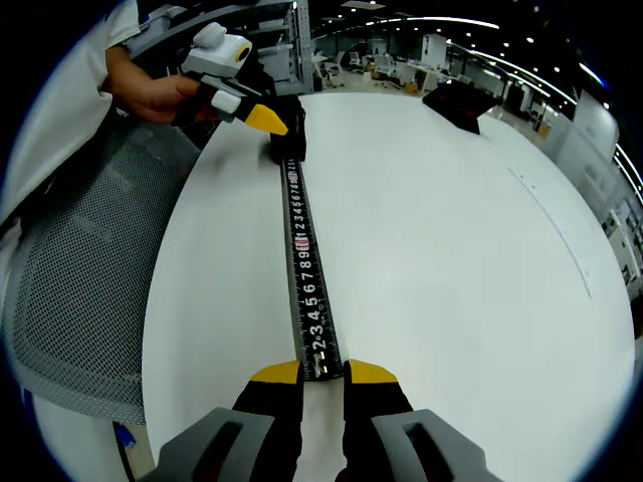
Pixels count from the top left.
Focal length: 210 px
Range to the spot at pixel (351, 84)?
About 294.3 cm
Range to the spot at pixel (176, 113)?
About 17.5 cm
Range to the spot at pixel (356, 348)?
About 13.1 cm
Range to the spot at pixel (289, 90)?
About 80.7 cm
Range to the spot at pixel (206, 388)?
About 11.1 cm
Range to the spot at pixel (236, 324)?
About 14.0 cm
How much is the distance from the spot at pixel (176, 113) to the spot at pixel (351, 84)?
About 407.8 cm
